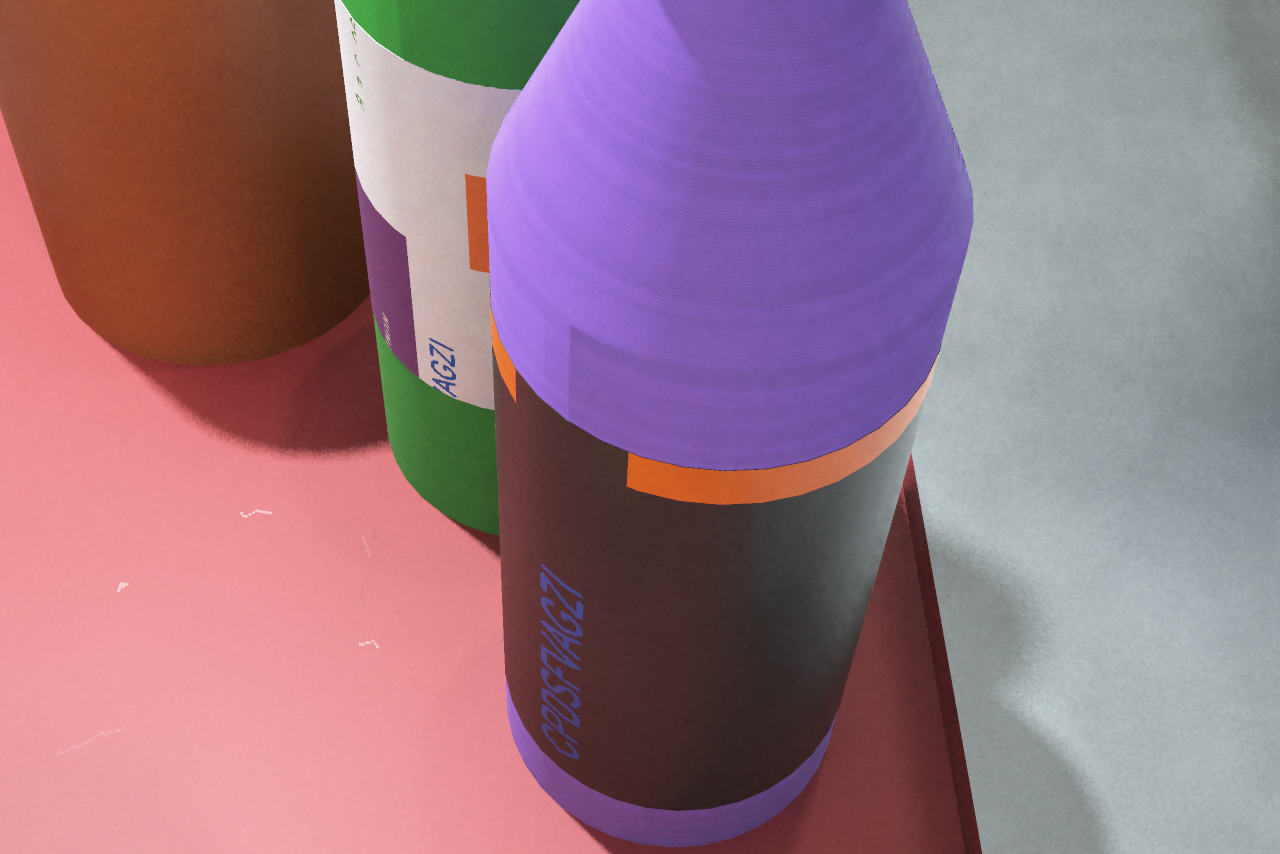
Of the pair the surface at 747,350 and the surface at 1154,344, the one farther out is the surface at 1154,344.
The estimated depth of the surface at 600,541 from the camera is nine inches.
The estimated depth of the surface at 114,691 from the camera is twelve inches.
